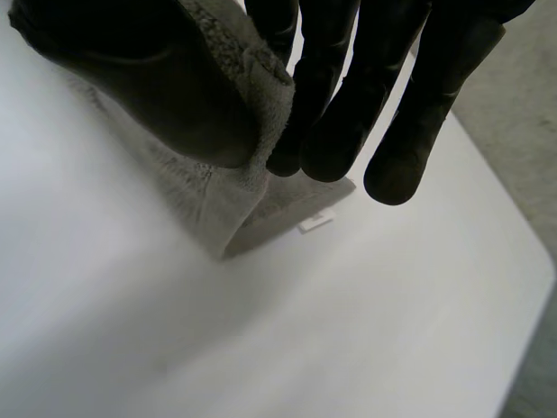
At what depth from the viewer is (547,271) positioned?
59.8cm

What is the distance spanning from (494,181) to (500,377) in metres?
0.35

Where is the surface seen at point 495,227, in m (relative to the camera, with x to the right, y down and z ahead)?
(0.351, 0.030, 0.572)

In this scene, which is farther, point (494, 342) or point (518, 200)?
point (518, 200)

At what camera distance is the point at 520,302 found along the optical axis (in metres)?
0.51

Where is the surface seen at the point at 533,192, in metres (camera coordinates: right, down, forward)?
(0.446, -0.029, 0.615)

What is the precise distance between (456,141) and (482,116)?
0.231 ft

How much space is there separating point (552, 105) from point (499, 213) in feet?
0.61

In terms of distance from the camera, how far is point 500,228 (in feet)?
1.90

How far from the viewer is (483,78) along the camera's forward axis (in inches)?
24.04

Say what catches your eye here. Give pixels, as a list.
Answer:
- towel (273, 109)

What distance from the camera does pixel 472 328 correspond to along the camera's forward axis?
0.43 m

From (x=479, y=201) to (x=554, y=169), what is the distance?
0.14 meters

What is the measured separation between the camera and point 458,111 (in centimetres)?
65.4

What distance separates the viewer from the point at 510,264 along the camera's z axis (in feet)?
1.78

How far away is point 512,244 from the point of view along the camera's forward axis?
57.5 centimetres

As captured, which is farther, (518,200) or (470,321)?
(518,200)

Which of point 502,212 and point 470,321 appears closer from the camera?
point 470,321
